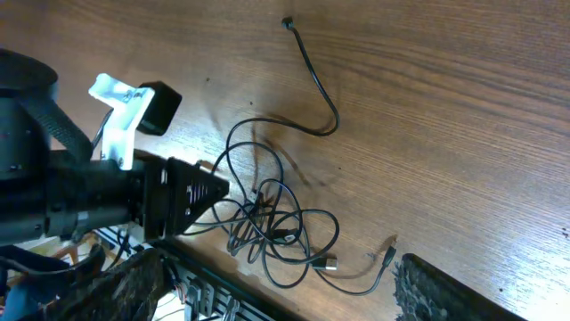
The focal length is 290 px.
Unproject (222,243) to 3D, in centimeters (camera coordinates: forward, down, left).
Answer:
(43.0, 12.5, 9.0)

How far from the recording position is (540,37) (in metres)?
0.211

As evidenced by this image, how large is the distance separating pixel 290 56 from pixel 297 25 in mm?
31

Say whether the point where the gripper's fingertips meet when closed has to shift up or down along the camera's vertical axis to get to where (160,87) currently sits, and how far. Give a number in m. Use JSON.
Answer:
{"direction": "up", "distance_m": 0.096}

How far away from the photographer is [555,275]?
0.801 feet

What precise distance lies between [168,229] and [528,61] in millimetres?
313

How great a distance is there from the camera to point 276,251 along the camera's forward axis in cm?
38.1

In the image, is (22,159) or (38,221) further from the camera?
(38,221)

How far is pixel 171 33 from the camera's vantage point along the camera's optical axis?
37.5 cm

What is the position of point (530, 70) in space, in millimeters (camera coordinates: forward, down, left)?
(218, -68, -189)

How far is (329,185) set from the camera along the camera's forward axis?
0.323 meters

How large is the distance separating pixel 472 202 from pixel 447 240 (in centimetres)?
4.5

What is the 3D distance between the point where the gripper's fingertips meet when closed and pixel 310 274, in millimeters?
295

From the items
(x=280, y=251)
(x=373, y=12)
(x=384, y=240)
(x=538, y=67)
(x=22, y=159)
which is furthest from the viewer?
(x=280, y=251)

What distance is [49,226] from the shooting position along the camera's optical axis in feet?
0.643

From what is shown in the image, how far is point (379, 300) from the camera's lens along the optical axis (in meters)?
0.330

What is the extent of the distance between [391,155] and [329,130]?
2.66 inches

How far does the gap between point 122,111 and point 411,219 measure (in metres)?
0.285

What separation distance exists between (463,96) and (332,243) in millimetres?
203

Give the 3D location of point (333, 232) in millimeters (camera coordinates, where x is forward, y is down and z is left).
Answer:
(335, 84, -59)

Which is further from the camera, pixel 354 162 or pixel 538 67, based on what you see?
pixel 354 162

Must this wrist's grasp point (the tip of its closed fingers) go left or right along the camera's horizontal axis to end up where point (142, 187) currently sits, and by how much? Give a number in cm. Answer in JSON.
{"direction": "left", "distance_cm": 11.1}

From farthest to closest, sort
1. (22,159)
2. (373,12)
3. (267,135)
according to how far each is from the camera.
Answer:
(267,135) > (373,12) > (22,159)

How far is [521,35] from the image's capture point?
0.216 meters

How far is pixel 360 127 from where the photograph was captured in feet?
0.952

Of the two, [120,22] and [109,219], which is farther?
[120,22]

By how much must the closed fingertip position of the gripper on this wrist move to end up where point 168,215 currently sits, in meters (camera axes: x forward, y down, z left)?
(0.147, 0.012, 0.095)
